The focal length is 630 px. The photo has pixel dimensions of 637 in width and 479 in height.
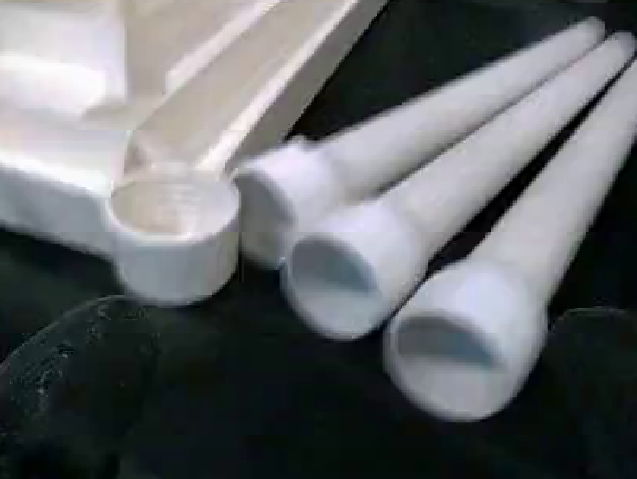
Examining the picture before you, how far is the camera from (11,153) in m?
0.278

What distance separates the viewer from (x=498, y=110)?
0.349 meters

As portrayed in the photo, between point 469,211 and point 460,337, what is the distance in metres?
0.072

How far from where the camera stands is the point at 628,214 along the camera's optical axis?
32.0 centimetres

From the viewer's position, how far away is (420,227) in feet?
0.807

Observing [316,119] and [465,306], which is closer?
[465,306]

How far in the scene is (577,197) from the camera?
0.910 ft

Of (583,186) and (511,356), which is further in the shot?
(583,186)

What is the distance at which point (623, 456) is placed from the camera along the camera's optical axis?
78 millimetres

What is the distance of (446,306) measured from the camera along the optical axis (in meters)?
0.202

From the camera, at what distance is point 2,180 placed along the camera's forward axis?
0.274 m

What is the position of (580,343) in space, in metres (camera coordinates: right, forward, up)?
(0.038, 0.090, -0.015)

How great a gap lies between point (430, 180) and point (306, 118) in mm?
138

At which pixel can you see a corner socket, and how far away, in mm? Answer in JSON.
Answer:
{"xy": [175, 219], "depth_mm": 259}

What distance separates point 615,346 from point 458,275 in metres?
0.131

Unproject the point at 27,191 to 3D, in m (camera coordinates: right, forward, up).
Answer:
(-0.127, 0.272, 0.021)

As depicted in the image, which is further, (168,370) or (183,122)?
(183,122)
